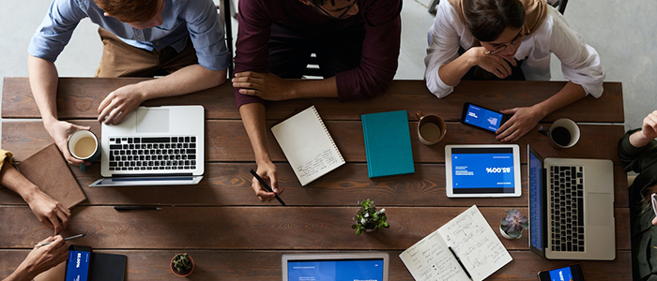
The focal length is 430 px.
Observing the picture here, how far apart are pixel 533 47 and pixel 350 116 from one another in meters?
0.74

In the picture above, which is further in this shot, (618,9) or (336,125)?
(618,9)

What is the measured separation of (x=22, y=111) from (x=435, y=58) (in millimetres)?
1571

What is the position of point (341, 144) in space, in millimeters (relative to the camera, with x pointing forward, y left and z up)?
(1650, -48, -16)

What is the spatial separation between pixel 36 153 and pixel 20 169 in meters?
0.08

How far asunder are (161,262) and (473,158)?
1.21 m

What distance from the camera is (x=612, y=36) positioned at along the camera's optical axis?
2.55 meters

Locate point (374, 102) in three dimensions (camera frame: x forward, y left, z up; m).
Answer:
(1.68, -0.18, 0.15)

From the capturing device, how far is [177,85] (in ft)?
5.30

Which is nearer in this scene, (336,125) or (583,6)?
(336,125)

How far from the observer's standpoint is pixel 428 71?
5.49 feet

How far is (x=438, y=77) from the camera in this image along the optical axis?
1.62 meters

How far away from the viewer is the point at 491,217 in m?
1.62

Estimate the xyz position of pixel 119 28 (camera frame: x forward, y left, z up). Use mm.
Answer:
(1628, 782, 420)

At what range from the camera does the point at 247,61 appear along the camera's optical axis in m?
1.58

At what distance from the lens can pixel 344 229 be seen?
1.60m

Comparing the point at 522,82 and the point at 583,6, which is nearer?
the point at 522,82

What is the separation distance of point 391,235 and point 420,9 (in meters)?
1.50

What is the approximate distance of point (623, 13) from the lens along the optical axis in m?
2.56

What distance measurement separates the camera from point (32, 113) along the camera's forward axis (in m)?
1.62

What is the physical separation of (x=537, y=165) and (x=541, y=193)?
0.33 feet
